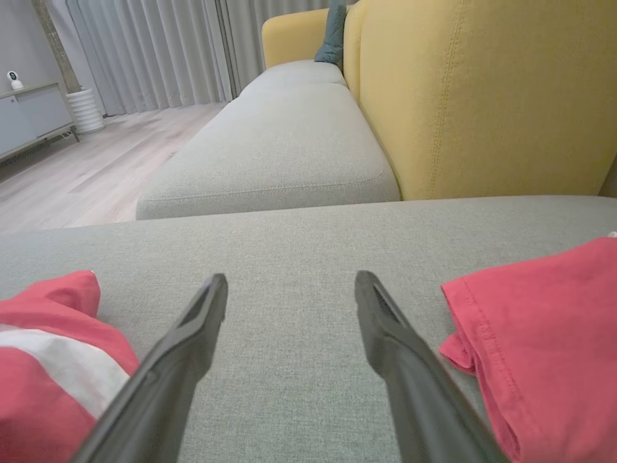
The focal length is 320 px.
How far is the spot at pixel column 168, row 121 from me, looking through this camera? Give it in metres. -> That's 3.018 metres.
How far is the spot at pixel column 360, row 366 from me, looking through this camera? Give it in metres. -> That's 0.222 metres.
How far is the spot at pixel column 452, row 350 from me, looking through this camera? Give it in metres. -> That's 0.217 metres.
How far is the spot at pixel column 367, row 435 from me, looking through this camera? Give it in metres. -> That's 0.186 metres.
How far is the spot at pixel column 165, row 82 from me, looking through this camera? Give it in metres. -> That's 3.585 metres.
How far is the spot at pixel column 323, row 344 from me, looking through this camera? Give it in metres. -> That's 0.240 metres.
